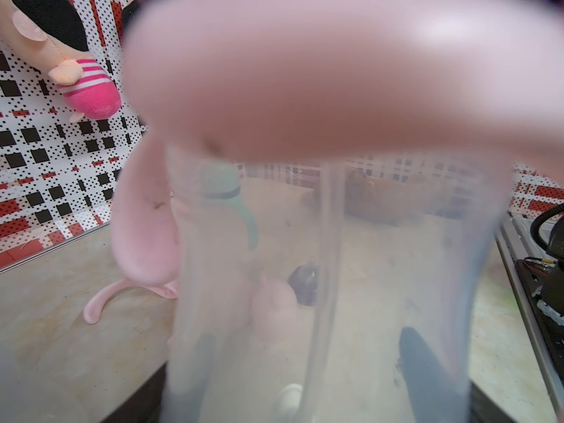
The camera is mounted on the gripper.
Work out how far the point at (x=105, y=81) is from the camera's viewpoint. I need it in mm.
418 mm
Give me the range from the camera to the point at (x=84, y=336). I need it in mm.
297 mm
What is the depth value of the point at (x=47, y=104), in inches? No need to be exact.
18 in
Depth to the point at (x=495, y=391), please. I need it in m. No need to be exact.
0.22 m
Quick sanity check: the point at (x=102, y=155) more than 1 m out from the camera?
No
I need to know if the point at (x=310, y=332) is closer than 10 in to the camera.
Yes
